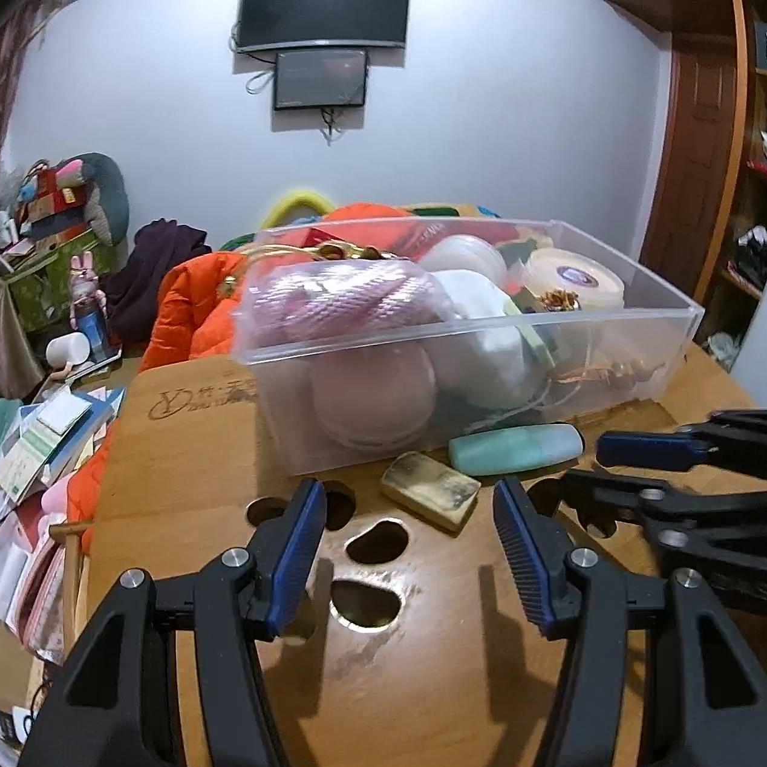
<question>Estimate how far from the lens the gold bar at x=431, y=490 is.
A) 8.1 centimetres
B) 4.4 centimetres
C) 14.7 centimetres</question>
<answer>C) 14.7 centimetres</answer>
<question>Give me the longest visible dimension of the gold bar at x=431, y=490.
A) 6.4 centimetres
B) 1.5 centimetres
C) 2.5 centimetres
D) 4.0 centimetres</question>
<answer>D) 4.0 centimetres</answer>
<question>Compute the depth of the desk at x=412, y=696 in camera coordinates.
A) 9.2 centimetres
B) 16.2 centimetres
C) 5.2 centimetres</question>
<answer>A) 9.2 centimetres</answer>
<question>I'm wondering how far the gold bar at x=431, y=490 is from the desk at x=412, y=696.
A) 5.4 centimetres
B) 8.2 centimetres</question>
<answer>B) 8.2 centimetres</answer>
